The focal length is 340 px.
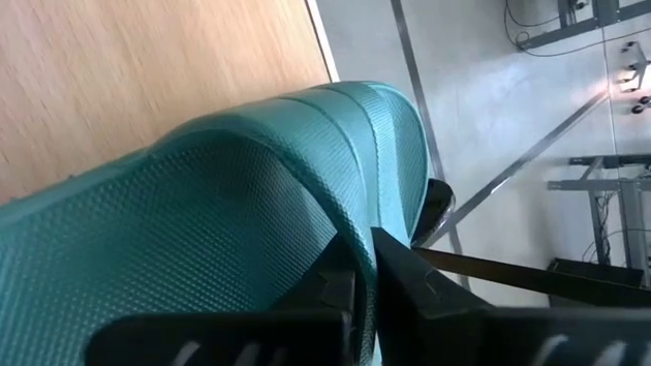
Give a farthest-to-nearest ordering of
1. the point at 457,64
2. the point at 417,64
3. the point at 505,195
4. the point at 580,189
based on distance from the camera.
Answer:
the point at 580,189, the point at 505,195, the point at 457,64, the point at 417,64

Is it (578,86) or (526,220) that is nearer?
(526,220)

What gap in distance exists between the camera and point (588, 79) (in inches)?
136.80

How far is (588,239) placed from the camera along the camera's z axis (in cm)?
342.1

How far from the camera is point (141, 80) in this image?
159 mm

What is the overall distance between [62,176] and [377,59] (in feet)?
5.180

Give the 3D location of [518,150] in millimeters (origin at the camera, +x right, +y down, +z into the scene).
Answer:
(1470, -248, 2513)

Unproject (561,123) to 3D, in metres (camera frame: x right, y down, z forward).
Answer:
(2.214, -0.557, 3.071)

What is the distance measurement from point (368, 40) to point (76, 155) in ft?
5.092

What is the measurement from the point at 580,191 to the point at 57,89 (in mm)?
4195

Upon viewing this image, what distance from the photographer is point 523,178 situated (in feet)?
8.467

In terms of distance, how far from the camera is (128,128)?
0.156 m

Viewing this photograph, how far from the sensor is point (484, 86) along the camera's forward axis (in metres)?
2.178

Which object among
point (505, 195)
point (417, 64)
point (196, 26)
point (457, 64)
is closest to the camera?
point (196, 26)

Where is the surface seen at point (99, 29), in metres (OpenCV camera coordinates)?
(-0.099, -0.067, 0.149)

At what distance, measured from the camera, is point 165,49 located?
6.54 inches

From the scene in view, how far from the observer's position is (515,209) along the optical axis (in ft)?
8.199

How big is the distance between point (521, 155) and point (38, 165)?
2.925 m

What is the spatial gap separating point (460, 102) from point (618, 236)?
220.2cm

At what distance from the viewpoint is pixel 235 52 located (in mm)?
188

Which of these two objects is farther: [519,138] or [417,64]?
[519,138]

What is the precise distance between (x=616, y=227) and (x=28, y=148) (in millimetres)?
3883
